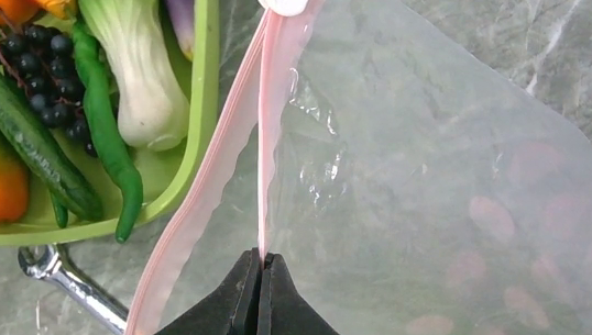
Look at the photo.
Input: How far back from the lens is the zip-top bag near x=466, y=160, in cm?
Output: The zip-top bag near x=466, y=160 sits about 34.1 cm away.
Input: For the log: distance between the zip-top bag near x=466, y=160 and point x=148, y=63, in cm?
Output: I'd say 24.4 cm.
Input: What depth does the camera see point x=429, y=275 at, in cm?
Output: Maybe 33.0 cm.
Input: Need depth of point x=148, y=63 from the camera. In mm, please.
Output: That's 362 mm.
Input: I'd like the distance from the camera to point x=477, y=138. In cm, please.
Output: About 34.3 cm from the camera.
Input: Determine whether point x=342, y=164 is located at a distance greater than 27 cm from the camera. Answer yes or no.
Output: Yes.
